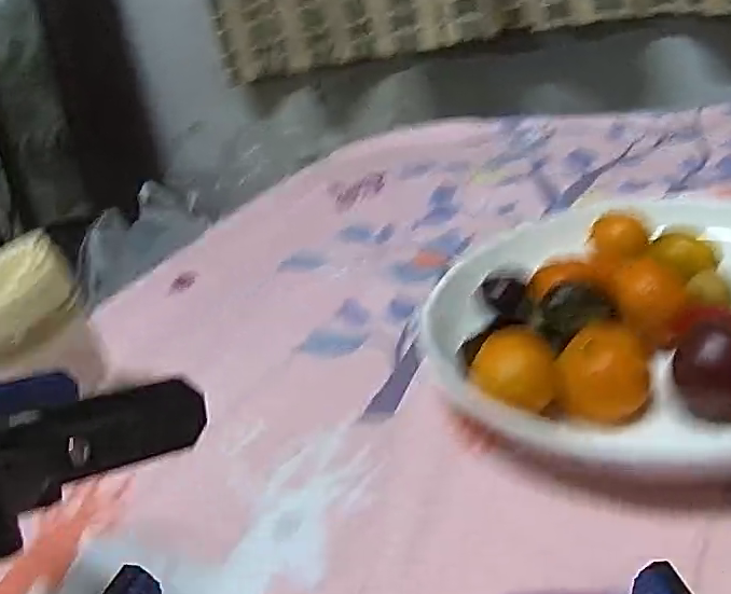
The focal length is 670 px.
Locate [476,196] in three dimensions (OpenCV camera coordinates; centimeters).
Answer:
(9.1, -8.5, 55.0)

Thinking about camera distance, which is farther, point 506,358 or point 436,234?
point 436,234

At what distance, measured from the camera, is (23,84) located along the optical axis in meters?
1.586

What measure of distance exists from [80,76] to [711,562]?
1682 mm

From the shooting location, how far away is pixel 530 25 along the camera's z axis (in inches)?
37.76

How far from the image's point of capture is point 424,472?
0.276 m

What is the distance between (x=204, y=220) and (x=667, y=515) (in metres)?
1.231

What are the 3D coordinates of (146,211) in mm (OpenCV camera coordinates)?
(-457, -187, 1335)

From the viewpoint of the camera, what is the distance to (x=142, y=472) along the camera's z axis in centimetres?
33.3

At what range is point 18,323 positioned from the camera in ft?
1.099

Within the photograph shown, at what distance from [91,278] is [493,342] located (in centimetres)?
119.6

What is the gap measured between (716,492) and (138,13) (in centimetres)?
171.4

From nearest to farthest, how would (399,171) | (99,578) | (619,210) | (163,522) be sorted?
1. (99,578)
2. (163,522)
3. (619,210)
4. (399,171)

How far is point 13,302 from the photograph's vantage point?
33.4 centimetres

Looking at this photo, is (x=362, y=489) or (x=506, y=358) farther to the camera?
(x=362, y=489)

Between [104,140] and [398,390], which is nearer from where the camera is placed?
[398,390]

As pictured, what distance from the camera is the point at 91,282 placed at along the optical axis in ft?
4.231

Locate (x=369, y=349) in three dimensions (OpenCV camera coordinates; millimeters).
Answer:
(2, 30, 383)

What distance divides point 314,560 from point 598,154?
46.3cm

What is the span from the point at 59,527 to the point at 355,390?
6.93 inches

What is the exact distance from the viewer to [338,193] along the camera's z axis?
660 mm

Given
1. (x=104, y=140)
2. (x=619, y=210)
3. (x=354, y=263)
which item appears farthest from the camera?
(x=104, y=140)

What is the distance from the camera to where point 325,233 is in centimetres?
57.5
